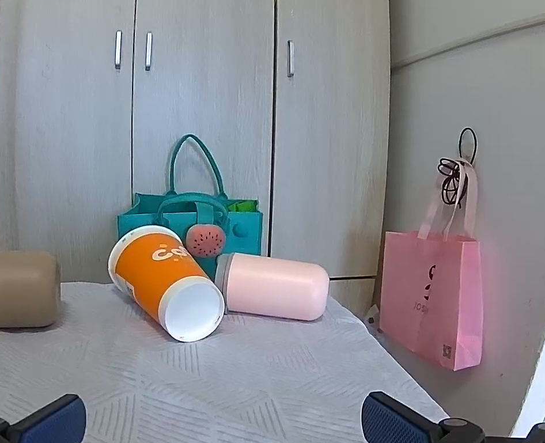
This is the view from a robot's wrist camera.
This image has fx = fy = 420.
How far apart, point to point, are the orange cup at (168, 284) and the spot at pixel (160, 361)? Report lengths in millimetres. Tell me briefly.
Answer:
~69 millimetres
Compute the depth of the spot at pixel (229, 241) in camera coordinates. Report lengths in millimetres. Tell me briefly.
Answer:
Maybe 870 millimetres.
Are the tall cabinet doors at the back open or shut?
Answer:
The cabinet doors are shut.
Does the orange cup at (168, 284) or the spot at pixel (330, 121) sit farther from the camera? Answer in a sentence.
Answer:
The spot at pixel (330, 121) is deeper.
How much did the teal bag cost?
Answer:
The photo doesn't show what the teal bag cost, so I can't tell.
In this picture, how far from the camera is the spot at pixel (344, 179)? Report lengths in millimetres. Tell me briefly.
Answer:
Around 1172 millimetres.
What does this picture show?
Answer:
Several cup-like or cylindrical items lie on a pale textured surface in front of a teal bag and light-coloured cabinets, with a pink bag hanging on the wall to the right and dark gripper tips at the bottom edge.
